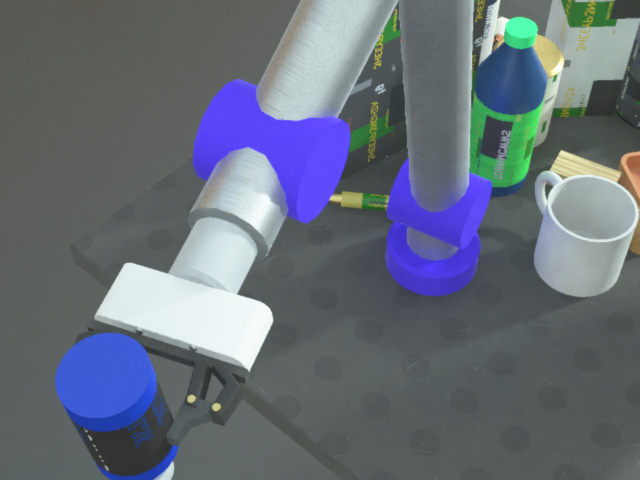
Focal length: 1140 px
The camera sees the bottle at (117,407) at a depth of 56.4cm.
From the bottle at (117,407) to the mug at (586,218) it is 69.9cm.
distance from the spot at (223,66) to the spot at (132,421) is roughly 174.0cm
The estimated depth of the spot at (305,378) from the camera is 104.9cm.
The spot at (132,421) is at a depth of 57.4cm.
